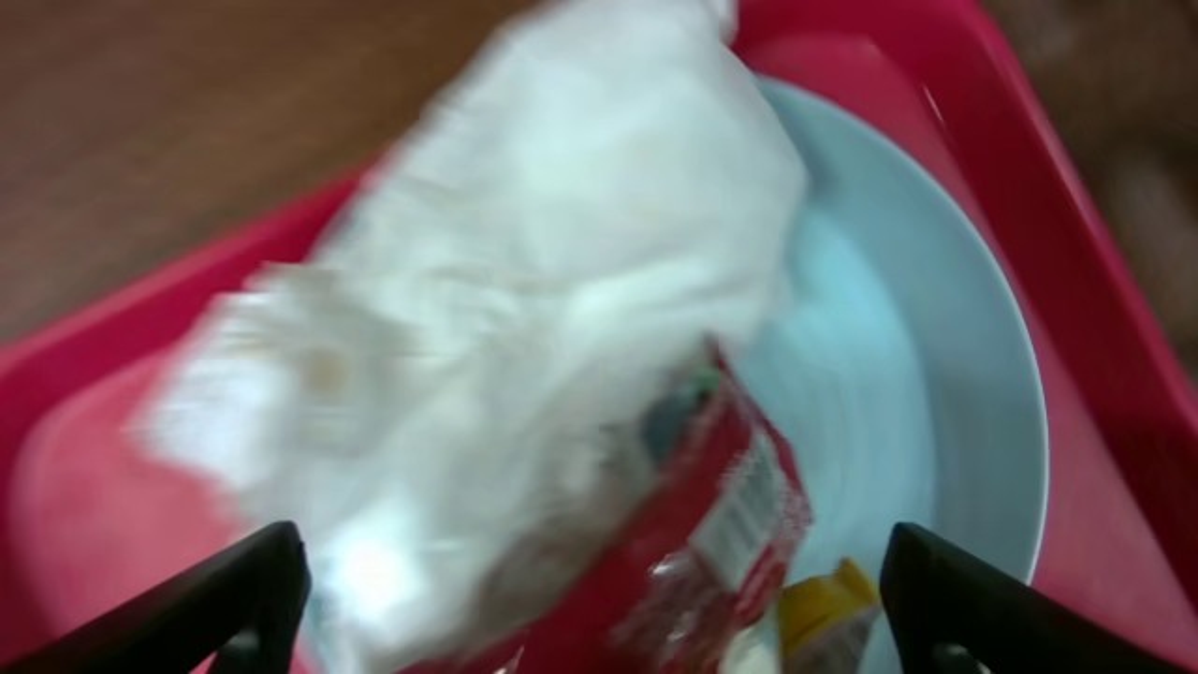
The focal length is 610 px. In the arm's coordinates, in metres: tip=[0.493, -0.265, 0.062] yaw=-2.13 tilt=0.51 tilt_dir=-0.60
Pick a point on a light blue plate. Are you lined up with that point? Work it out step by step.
Light blue plate: pixel (891, 377)
Spot straight below the gripper: (590, 483)
Error right in the picture ~ 0.079 m
Error up in the picture ~ 0.028 m
Picture right, in the arm's axes = (cos(yaw), sin(yaw)) = (cos(-2.13), sin(-2.13)) = (-0.531, -0.848)
Picture up, in the arm's axes = (-sin(yaw), cos(yaw)) = (0.848, -0.531)
Move = error right * picture right + error up * picture up = 0.079 * (-0.531, -0.848) + 0.028 * (0.848, -0.531) = (-0.018, -0.082) m
Goal = tip + move = (0.493, -0.265) + (-0.018, -0.082) = (0.475, -0.347) m
Distance to move = sqrt((-0.018)**2 + (-0.082)**2) = 0.084 m
Lined up (within 0.02 m)? 0.084 >= 0.02, so no
